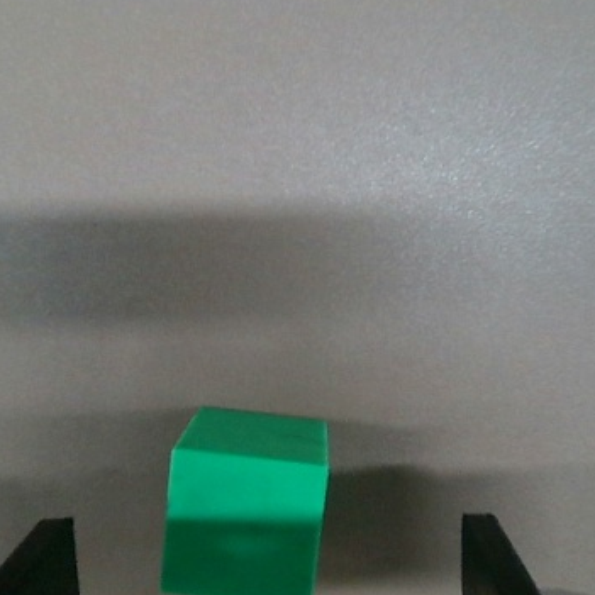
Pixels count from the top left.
Input: Should the gripper go up or down in the onboard camera view so it's aimed squarely at the green cube at pixel (246, 472)? Return JSON.
Output: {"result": "up"}
Input: left/right distance from the fingertips to the green cube at pixel (246, 472)
(Unit: centimetres) Return JSON. Use signs: + is right.
Output: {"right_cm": -0.4}
